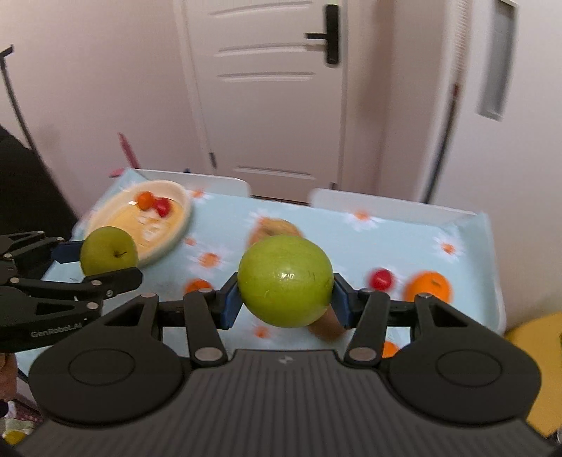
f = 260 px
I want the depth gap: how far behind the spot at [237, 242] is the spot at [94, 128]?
37.7 centimeters.

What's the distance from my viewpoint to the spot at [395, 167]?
70.0 centimeters.

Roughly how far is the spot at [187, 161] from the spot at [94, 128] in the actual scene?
66.5 centimeters.

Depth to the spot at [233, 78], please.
115.4 centimeters.

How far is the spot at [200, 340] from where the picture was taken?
6.3 centimeters.

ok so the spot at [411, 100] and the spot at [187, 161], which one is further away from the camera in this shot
The spot at [187, 161].

